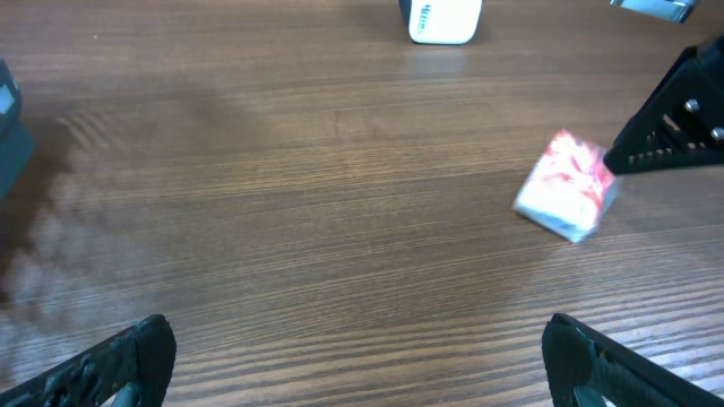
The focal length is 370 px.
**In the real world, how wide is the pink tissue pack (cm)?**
6.3 centimetres.

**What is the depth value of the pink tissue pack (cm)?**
27.5 centimetres.

